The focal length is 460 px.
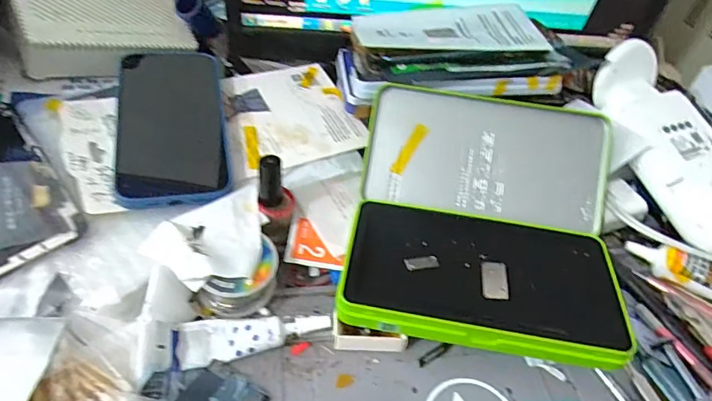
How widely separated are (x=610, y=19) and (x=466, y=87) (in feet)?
0.67

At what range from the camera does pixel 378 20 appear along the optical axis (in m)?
0.44

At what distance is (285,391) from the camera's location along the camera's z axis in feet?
0.94

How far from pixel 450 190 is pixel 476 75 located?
0.11 meters

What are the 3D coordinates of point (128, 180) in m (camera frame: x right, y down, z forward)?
(-0.159, -0.014, 0.322)

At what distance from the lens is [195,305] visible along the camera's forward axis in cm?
31.8

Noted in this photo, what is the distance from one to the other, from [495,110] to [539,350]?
0.19m

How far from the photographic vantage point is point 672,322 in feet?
1.10

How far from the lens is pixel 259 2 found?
0.43 metres

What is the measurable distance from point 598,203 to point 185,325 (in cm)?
32.1

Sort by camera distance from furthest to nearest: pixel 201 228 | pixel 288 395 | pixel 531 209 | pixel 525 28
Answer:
pixel 525 28, pixel 531 209, pixel 201 228, pixel 288 395

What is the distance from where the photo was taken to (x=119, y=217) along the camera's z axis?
0.32 metres

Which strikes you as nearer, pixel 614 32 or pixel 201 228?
pixel 201 228

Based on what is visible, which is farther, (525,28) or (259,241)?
(525,28)

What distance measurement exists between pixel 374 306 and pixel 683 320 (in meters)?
0.23

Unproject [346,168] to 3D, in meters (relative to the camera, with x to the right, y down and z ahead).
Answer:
(-0.008, -0.027, 0.390)

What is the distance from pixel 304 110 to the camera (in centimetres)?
42.0

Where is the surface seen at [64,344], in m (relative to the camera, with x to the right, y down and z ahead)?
(-0.166, 0.082, 0.264)

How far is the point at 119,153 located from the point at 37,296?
0.365 feet

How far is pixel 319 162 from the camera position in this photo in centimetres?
38.8

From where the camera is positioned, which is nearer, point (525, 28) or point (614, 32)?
point (525, 28)

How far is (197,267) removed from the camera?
0.29m

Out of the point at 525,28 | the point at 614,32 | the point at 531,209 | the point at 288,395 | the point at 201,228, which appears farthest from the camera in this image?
the point at 614,32
